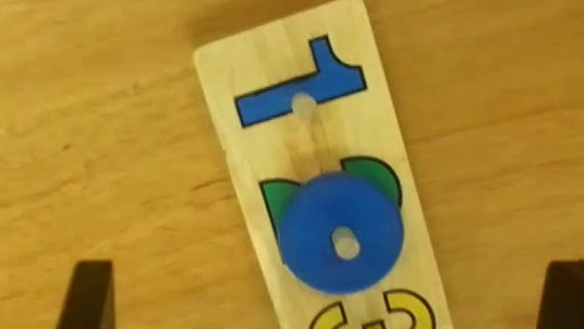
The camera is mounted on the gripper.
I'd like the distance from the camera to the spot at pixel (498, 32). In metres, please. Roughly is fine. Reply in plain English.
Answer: From the viewpoint of this photo, the spot at pixel (498, 32) is 0.25 m away.
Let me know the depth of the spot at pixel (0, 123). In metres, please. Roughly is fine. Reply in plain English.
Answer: The spot at pixel (0, 123) has a depth from the camera of 0.25 m.
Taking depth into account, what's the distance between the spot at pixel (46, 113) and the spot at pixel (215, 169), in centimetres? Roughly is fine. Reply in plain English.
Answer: Measured in 3D, the distance from the spot at pixel (46, 113) to the spot at pixel (215, 169) is 6 cm.
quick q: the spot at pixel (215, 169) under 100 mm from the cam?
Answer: no
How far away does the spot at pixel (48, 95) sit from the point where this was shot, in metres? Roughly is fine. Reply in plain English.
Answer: The distance between the lens and the spot at pixel (48, 95) is 0.25 m.
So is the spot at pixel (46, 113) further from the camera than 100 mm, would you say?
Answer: yes
